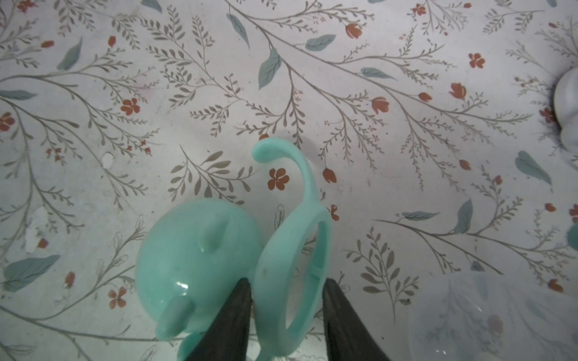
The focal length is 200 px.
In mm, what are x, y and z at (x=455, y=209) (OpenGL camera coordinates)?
(128, -23, -153)

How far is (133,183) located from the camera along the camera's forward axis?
146 millimetres

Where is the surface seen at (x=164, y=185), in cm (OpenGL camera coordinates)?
(-8.9, -0.6, -14.6)

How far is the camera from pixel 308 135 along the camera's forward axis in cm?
16.1

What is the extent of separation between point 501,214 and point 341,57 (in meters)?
0.173

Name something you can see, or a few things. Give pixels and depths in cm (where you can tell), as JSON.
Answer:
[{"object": "mint two-handled ring", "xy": [293, 250]}, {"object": "mint eared dome cap", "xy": [193, 265], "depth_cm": 9.0}]

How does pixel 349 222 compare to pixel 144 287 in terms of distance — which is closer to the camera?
pixel 144 287

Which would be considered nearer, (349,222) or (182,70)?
(349,222)

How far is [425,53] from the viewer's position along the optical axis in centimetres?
18.7

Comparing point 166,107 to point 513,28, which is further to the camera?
point 513,28

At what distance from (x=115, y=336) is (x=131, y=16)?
0.233 m

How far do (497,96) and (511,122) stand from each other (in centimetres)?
2.5

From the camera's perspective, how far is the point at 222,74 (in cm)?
17.0

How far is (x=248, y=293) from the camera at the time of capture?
0.284ft

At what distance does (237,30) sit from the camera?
0.182 metres

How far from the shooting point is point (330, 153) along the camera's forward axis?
0.521ft

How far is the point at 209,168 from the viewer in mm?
151

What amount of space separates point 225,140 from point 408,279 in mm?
162
